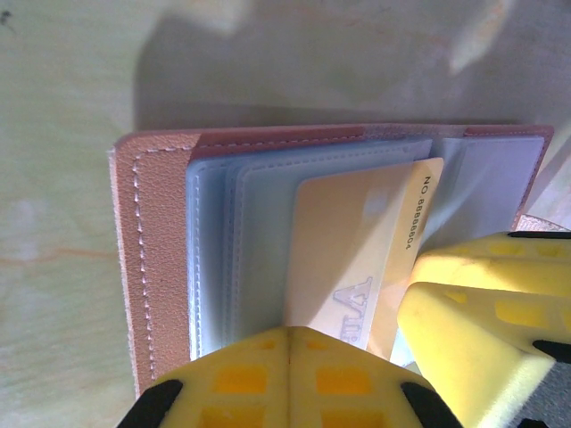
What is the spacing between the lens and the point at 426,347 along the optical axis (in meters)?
0.10

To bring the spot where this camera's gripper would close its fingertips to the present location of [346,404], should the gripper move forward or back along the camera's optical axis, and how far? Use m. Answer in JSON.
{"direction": "back", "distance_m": 0.037}

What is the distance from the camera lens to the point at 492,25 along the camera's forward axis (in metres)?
0.10

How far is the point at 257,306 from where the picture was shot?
8.7 cm

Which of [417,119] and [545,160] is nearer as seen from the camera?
[417,119]

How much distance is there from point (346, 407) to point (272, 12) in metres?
0.07

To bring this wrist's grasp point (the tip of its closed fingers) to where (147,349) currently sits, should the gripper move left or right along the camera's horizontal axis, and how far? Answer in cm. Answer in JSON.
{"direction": "left", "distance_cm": 3.3}

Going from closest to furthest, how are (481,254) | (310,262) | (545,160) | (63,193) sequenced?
(63,193), (310,262), (481,254), (545,160)

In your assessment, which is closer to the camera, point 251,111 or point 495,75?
point 251,111

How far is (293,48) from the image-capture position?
0.07 metres

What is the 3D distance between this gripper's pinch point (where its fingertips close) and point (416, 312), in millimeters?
38

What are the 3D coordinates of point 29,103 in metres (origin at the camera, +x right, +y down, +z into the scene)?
(-0.040, -0.017, 0.054)

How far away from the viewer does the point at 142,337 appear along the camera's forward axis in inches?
3.08

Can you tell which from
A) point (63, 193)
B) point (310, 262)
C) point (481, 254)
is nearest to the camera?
point (63, 193)

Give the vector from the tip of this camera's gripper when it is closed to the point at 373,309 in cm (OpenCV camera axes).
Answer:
(2.9, 0.4, 2.6)

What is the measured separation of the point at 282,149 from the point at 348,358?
0.05m

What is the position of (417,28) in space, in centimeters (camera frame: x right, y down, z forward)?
(3.4, -4.8, 8.9)

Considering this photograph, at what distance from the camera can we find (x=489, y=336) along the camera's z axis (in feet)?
0.26

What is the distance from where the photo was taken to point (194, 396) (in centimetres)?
6.0

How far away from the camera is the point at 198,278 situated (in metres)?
0.08

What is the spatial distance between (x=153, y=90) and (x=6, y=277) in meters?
0.04

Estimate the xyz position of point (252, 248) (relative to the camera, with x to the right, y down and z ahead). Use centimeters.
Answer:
(-0.7, 0.8, 7.9)

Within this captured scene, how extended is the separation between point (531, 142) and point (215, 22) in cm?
13.2

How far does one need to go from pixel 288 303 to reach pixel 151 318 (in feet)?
0.11

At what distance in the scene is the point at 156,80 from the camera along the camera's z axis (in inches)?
2.45

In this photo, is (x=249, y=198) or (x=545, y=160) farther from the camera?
(x=545, y=160)

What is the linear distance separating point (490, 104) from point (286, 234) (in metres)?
0.09
